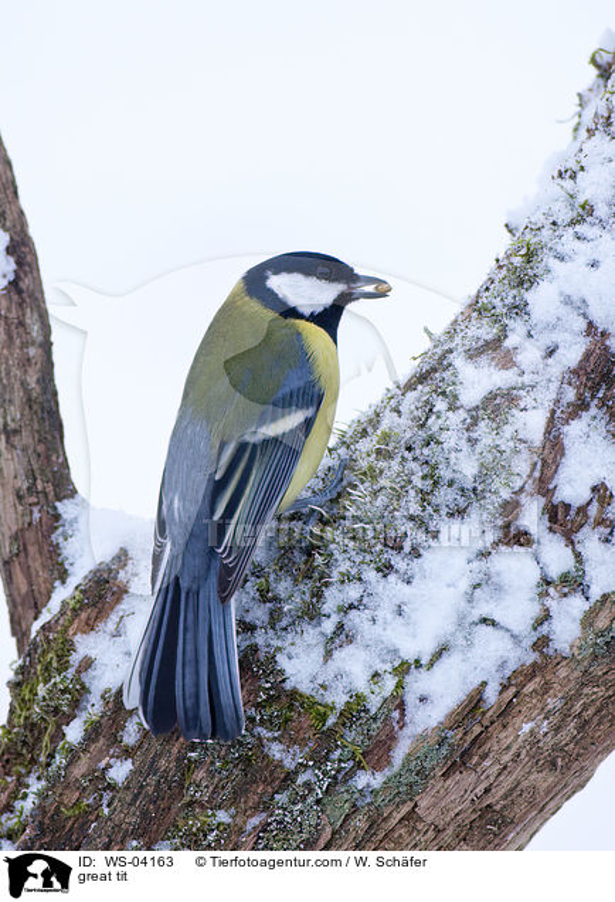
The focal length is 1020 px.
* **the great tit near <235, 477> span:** 13 cm
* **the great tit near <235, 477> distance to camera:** 26 cm
